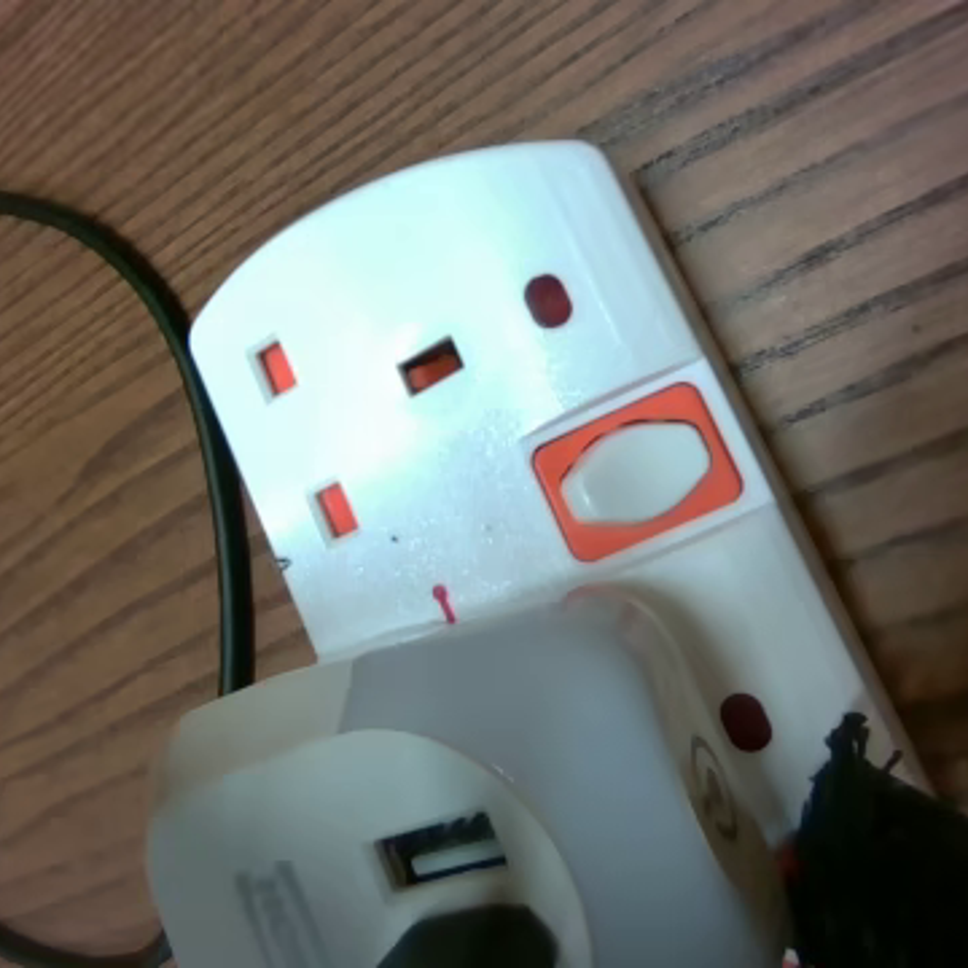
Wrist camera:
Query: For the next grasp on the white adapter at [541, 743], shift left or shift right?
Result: Right.
